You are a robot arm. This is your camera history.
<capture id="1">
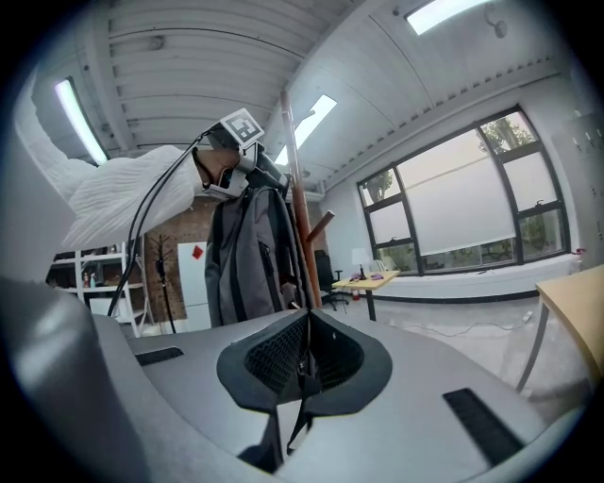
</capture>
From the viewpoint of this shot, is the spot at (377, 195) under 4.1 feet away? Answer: no
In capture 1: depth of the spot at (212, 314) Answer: about 0.6 feet
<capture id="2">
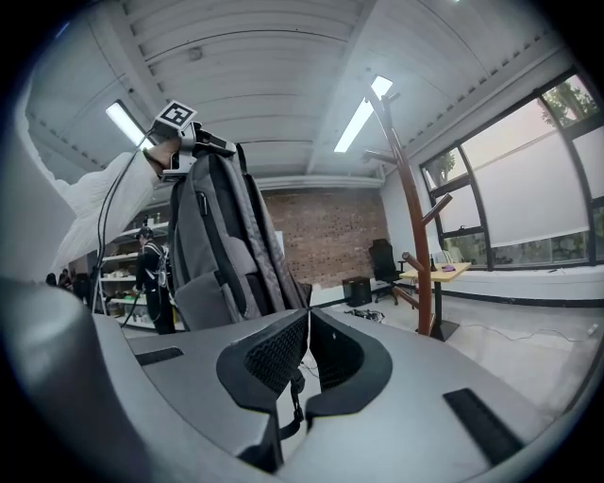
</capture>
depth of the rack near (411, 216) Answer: about 1.0 feet
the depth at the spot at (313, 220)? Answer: about 9.3 feet
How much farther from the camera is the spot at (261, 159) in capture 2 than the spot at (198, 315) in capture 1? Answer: 2.7 feet
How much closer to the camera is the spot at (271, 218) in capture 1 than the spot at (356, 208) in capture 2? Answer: 9.2 feet
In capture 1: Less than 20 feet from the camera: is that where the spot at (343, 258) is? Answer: yes
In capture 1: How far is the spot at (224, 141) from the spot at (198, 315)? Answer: about 6.9 feet
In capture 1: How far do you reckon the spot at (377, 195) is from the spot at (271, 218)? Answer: about 9.7 feet
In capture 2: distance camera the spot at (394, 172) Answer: about 8.7 feet
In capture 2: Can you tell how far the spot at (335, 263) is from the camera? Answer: about 9.3 feet
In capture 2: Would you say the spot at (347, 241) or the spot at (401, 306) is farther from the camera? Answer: the spot at (347, 241)
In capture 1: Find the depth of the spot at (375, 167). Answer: about 8.1 feet
